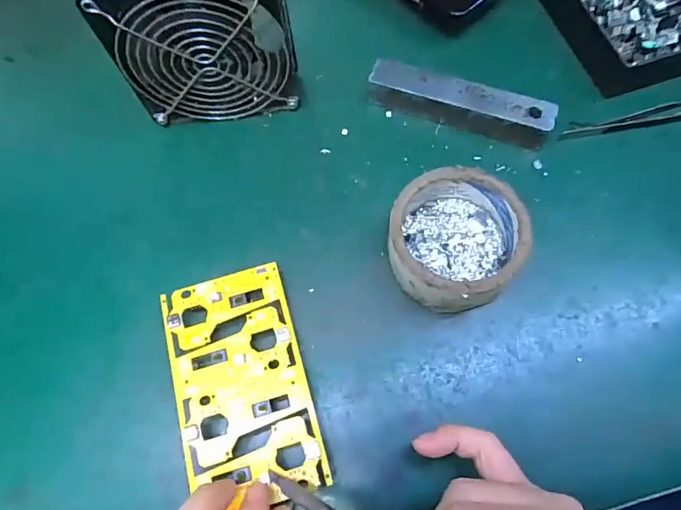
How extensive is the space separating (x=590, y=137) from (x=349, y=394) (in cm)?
26.2

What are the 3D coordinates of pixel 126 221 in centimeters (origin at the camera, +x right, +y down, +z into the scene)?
(-16.1, -2.5, 34.6)

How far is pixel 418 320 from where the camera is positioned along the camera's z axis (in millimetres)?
309

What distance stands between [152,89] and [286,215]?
13.3cm

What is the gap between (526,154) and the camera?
0.350 metres

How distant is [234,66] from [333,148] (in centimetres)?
9.3

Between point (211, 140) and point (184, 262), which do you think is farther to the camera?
point (211, 140)

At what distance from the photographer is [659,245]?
1.035ft

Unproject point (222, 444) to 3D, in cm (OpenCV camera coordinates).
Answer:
(-6.9, 11.1, 27.0)

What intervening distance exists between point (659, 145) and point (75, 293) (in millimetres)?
437

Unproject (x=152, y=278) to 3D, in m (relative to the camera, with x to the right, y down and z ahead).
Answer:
(-0.133, 0.017, 0.326)

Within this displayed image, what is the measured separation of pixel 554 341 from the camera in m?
0.301

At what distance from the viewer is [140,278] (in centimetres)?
32.6

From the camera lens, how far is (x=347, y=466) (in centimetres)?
27.7

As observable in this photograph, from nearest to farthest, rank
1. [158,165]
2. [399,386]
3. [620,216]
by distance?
[399,386]
[620,216]
[158,165]

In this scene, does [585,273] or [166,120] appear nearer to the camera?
[585,273]

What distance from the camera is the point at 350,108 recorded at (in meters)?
0.372

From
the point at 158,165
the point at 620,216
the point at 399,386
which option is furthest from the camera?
the point at 158,165

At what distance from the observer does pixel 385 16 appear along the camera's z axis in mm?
404

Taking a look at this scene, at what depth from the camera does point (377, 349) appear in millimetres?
304

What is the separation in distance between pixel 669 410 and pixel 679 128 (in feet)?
0.675

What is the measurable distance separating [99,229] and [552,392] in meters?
0.338

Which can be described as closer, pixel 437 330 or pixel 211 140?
pixel 437 330
